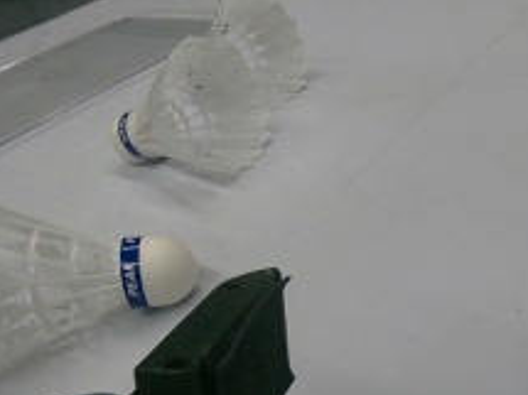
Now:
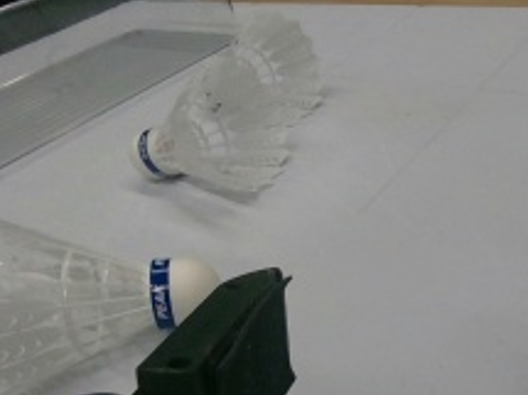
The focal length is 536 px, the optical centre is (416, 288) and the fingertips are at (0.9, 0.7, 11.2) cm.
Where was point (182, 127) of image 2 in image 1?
[160, 108]
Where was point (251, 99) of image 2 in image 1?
[233, 81]
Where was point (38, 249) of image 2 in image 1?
[4, 225]
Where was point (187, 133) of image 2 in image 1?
[165, 114]
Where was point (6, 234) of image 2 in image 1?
out of view
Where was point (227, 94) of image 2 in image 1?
[207, 76]
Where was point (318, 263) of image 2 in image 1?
[301, 246]
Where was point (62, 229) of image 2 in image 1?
[39, 210]
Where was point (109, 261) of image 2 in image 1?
[78, 238]
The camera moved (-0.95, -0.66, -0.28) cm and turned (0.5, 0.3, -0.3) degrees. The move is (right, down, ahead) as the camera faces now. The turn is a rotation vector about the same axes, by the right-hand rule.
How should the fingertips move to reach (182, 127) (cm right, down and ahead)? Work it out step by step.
Same point in image 1: (160, 108)
Lens distortion: small
With the camera's turn undone = (160, 108) rotated by (-0.5, -0.3, 0.3) degrees = (158, 111)
Parallax in x = 158 - 182 = -24 px
Pixels from centre = 158 - 416 = -258 px
Depth = (focal length · move right - pixels from centre · move ahead) / parallax = (536 · (-0.95) - (-258) · (-0.28)) / (-24) = (-509.2 - 72.24) / (-24) = -581.44 / (-24) = 24.2 cm
Right of the camera = (x - centre x) · depth / focal length = (182 - 416) · 24.2 / 536 = -10.6 cm
Down from the camera = (y - centre y) · depth / focal length = (127 - 288) · 24.2 / 536 = -7.3 cm
Offset = (right, down, depth) - fingertips = (-10.6, -7.3, 24.2) - (0.9, 0.7, 11.2) = (-11.5, -8.0, 13.0) cm
Between the fingers? no
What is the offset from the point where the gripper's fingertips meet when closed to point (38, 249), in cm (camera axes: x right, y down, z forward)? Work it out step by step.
Same point in image 1: (4, 225)
Lens distortion: small
With the camera's turn undone = (4, 225) rotated by (-0.5, -0.3, 0.3) degrees = (0, 227)
Parallax in x = 0 - 38 = -38 px
Pixels from centre = 0 - 416 = -416 px
Depth = (focal length · move right - pixels from centre · move ahead) / parallax = (536 · (-0.95) - (-416) · (-0.28)) / (-38) = (-509.2 - 116.48) / (-38) = -625.68 / (-38) = 16.5 cm
Right of the camera = (x - centre x) · depth / focal length = (38 - 416) · 16.5 / 536 = -11.6 cm
Down from the camera = (y - centre y) · depth / focal length = (249 - 288) · 16.5 / 536 = -1.2 cm
Offset = (right, down, depth) - fingertips = (-11.6, -1.2, 16.5) - (0.9, 0.7, 11.2) = (-12.5, -1.9, 5.3) cm
Between the fingers? no
